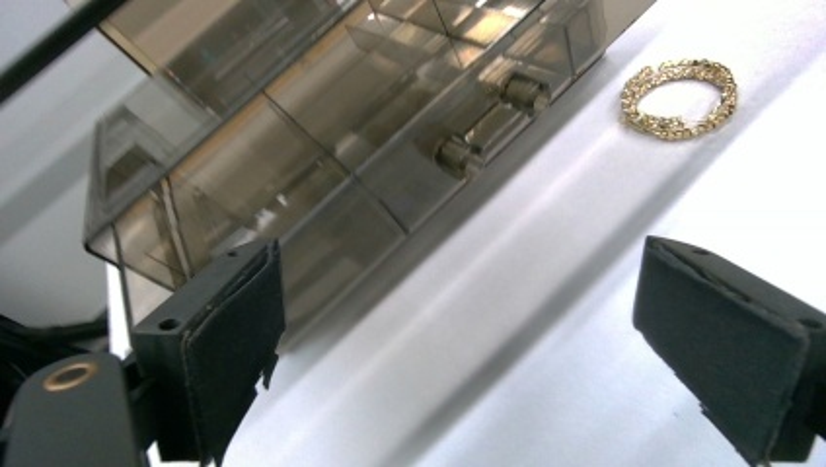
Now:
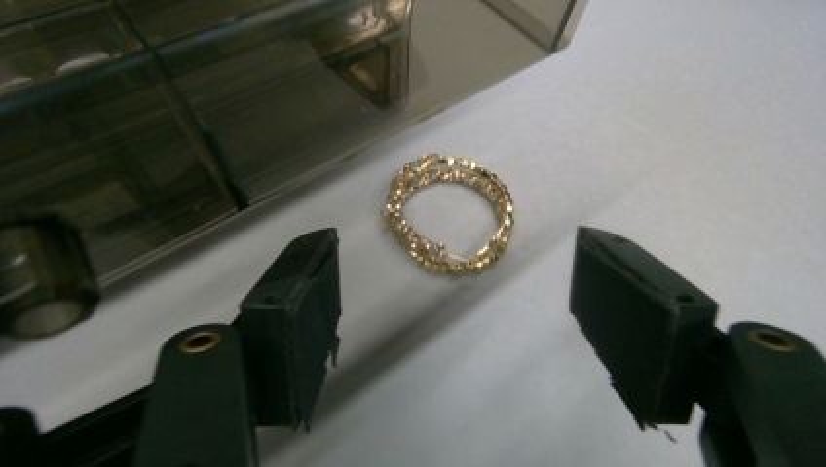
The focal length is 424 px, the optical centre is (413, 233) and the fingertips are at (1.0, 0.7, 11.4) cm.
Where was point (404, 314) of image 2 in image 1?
[665, 171]
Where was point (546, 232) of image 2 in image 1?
[772, 82]
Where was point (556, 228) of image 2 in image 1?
[781, 76]
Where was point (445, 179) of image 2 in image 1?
[662, 81]
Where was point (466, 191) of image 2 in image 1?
[684, 83]
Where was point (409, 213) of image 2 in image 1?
[644, 108]
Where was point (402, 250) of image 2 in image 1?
[646, 134]
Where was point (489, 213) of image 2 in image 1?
[711, 88]
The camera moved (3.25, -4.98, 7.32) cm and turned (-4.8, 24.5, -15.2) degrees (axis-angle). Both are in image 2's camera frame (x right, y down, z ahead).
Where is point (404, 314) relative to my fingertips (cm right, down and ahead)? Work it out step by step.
Match in image 1: (665, 171)
Lens distortion: small
Without the rotation = (665, 171) rotated by (4.8, -24.5, 15.2) degrees = (473, 183)
Parallax in y = 183 - 314 = -131 px
Pixels from centre = 183 - 233 = -50 px
Depth = (focal length * move down - pixels from centre * move ahead) / parallax = (424 * (-4.98) - (-50) * 7.32) / (-131) = (-2111.52 - (-366)) / (-131) = -1745.52 / (-131) = 13.3 cm
Right of the camera = (x - centre x) * depth / focal length = (404 - 413) * 13.3 / 424 = -0.3 cm
Down from the camera = (y - centre y) * depth / focal length = (314 - 233) * 13.3 / 424 = 2.5 cm
Offset = (right, down, depth) - fingertips = (-0.3, 2.5, 13.3) - (1.0, 0.7, 11.4) = (-1.3, 1.8, 1.9) cm
Between the fingers? no
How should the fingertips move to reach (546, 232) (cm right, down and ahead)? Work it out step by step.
Match in image 1: (772, 82)
Lens distortion: small
Without the rotation = (772, 82) rotated by (4.8, -24.5, 15.2) degrees = (562, 139)
Parallax in y = 139 - 232 = -93 px
Pixels from centre = 139 - 233 = -94 px
Depth = (focal length * move down - pixels from centre * move ahead) / parallax = (424 * (-4.98) - (-94) * 7.32) / (-93) = (-2111.52 - (-688.08)) / (-93) = -1423.44 / (-93) = 15.3 cm
Right of the camera = (x - centre x) * depth / focal length = (546 - 413) * 15.3 / 424 = 4.8 cm
Down from the camera = (y - centre y) * depth / focal length = (232 - 233) * 15.3 / 424 = 0.0 cm
Offset = (right, down, depth) - fingertips = (4.8, 0.0, 15.3) - (1.0, 0.7, 11.4) = (3.8, -0.7, 3.9) cm
Between the fingers? no
